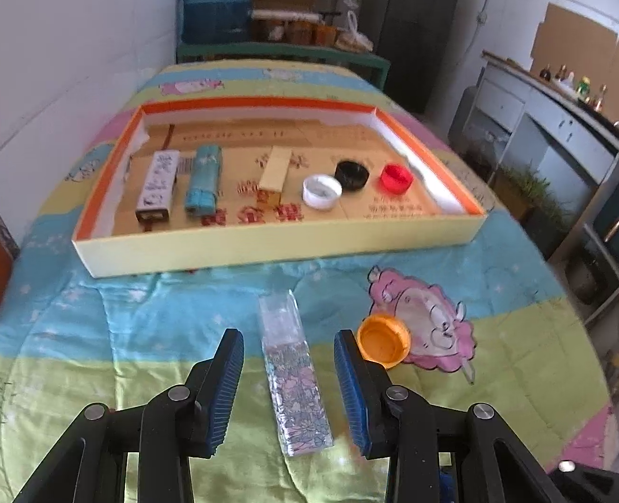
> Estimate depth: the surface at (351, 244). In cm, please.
The depth is 19 cm.
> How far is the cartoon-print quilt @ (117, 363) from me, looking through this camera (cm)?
The cartoon-print quilt @ (117, 363) sits about 12 cm away.
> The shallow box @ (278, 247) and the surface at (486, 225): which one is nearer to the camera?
The shallow box @ (278, 247) is the nearer one.
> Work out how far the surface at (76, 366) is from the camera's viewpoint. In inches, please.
I'd estimate 4 in.
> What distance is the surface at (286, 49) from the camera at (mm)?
Its depth is about 879 mm.
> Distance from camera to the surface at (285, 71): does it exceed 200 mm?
Yes.
